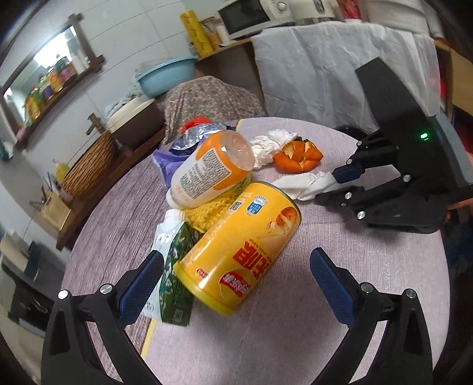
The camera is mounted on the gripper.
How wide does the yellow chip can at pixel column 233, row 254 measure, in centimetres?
That'd be about 6.0 cm.
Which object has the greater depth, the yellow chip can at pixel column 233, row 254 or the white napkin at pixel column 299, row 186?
The white napkin is farther.
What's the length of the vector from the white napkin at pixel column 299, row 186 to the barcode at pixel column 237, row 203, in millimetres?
About 84 mm apart.
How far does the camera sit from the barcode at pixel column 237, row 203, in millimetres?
About 163 mm from the camera.
